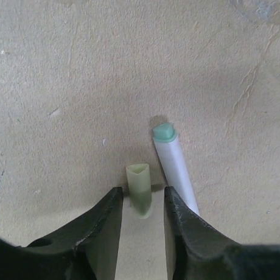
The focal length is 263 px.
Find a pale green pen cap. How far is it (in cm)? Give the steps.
Position in the image: (140, 192)
Edge pixels: (128, 192), (151, 190)
Span in the image = √((151 − 128)² + (192 − 190)²) = 23 px
Physical span ≈ 1.3 cm
Depth = focal length × physical span / span in the image = 263 × 1.3 / 23 = 14.9 cm
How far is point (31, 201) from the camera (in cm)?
14.3
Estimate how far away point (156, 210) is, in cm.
16.3
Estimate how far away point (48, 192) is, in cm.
14.3
